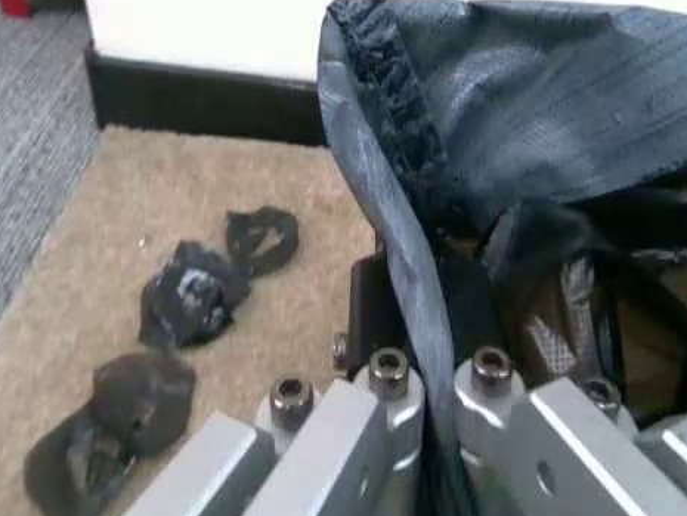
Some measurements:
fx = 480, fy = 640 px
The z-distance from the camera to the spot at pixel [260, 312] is 14.4 inches.
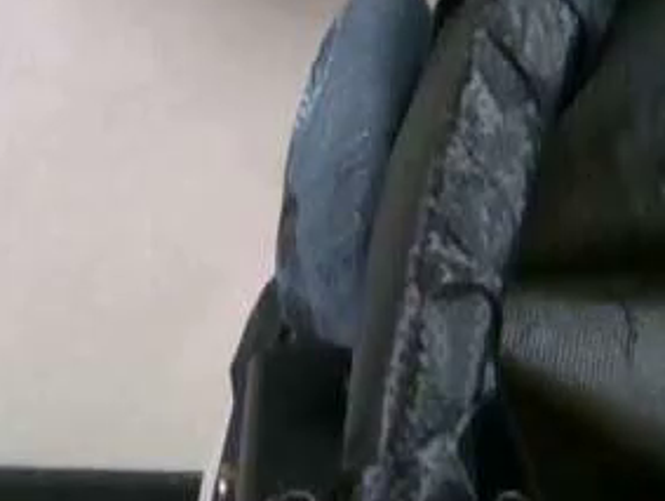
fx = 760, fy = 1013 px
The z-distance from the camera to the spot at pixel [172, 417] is 22.5 inches.
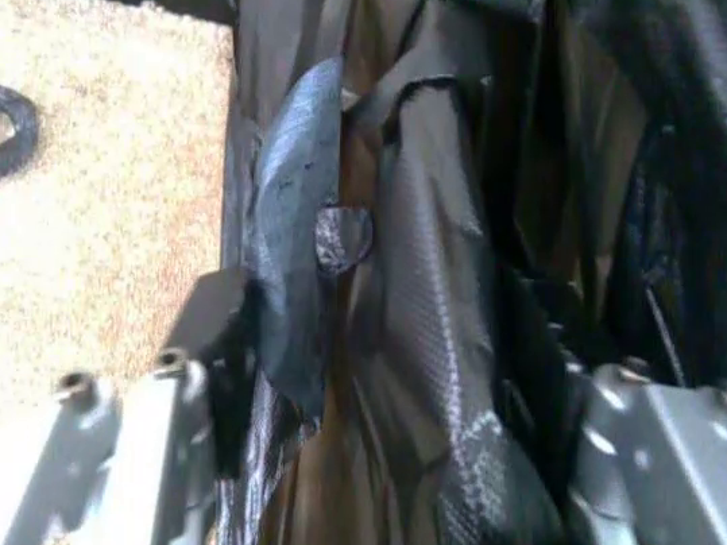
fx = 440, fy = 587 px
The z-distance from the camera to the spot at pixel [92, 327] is 11.4 inches.
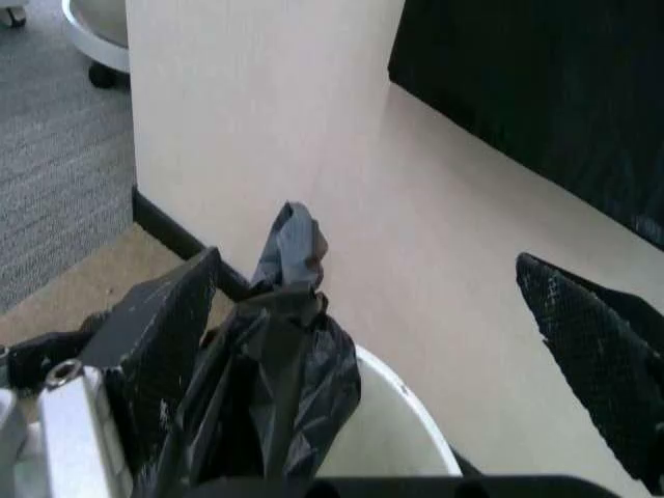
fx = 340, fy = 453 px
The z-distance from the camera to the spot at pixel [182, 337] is 3.5 inches.
